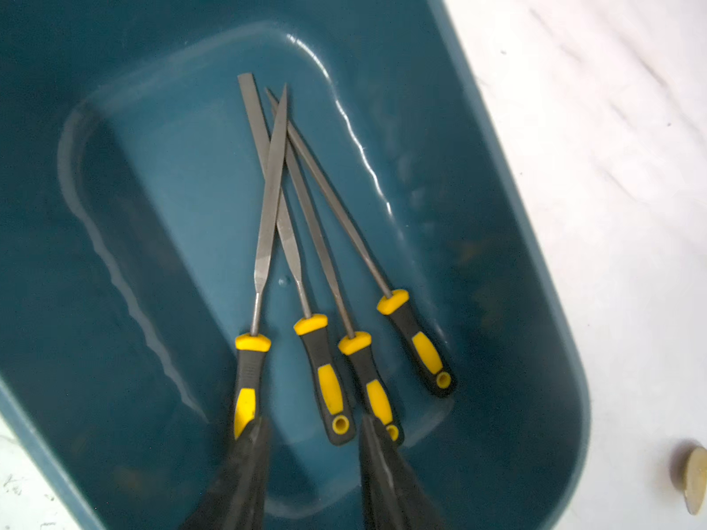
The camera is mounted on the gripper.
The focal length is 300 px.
Report the point-to-point distance between the point at (201, 482) and the point at (326, 172). Use cm. Just the number. 15
what is distance of the point at (201, 482) to the camera
Use cm. Just the number. 12
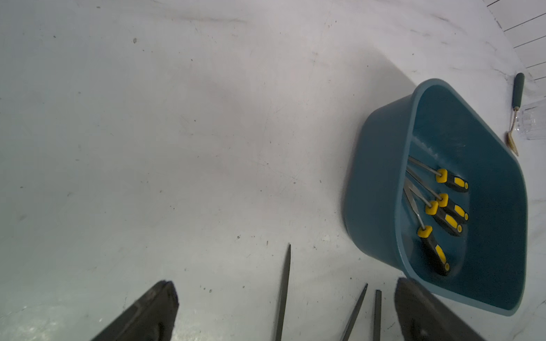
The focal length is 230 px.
Report the point-to-point distance between the point at (509, 104) and the point at (367, 325). Use cm. Just the number. 53
what is distance of the point at (190, 153) to the camera
Use cm. Just the number. 16
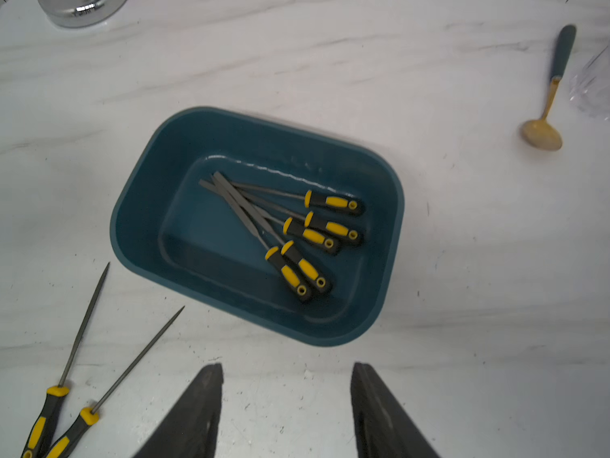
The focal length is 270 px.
Report the point-to-point distance between the point at (425, 413) and the point at (599, 348). Use cm. Just the number. 17
what is distance of the point at (599, 348) to the camera
Use cm. Just the number. 26
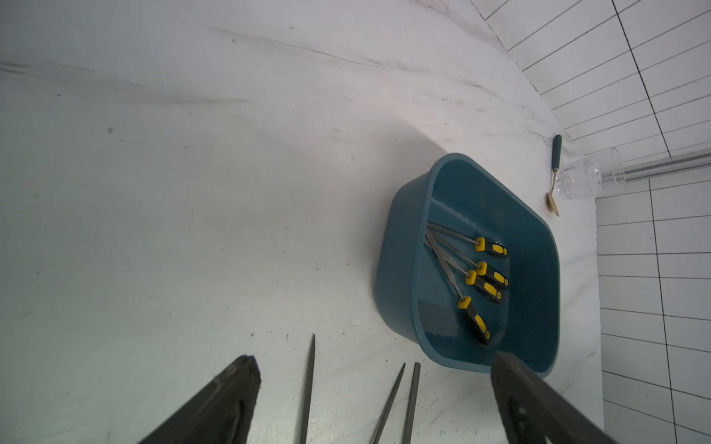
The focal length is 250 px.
Report the point-to-point distance between the point at (615, 114) and the point at (217, 352). Use cm. Just the number. 81
what is distance of the point at (658, 408) to the camera
Use cm. Just the number. 53
